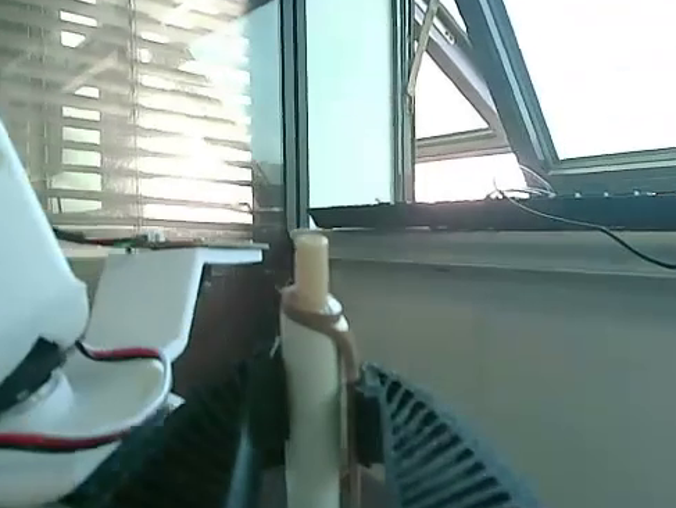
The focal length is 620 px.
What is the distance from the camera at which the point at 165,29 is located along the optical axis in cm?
65.6

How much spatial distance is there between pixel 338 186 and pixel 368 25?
20.6cm

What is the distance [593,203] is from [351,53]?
0.440 m

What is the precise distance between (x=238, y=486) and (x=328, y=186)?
0.651m

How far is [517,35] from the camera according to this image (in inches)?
33.62

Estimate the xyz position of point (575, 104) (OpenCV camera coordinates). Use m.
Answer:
(0.320, -0.201, 0.834)

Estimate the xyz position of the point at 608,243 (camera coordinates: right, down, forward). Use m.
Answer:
(0.173, -0.007, 0.396)

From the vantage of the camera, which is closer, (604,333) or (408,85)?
(604,333)

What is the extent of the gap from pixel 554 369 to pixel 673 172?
15.75 inches

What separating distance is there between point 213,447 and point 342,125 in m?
0.675

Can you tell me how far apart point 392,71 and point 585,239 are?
449 millimetres

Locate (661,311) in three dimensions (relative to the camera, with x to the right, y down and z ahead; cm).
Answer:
(21.3, 3.8, 40.7)

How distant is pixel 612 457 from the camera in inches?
17.88

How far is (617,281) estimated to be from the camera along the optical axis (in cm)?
42.8

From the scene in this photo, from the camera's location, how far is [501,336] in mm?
519

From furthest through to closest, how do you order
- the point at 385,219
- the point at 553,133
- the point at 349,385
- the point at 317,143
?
1. the point at 553,133
2. the point at 317,143
3. the point at 385,219
4. the point at 349,385

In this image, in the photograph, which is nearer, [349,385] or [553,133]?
[349,385]

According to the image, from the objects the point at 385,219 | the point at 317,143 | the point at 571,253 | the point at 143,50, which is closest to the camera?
the point at 571,253

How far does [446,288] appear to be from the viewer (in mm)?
561

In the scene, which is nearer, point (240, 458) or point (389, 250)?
point (240, 458)

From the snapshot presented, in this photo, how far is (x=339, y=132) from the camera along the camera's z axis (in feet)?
2.445

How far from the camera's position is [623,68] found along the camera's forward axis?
0.761 meters

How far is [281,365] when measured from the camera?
124 millimetres
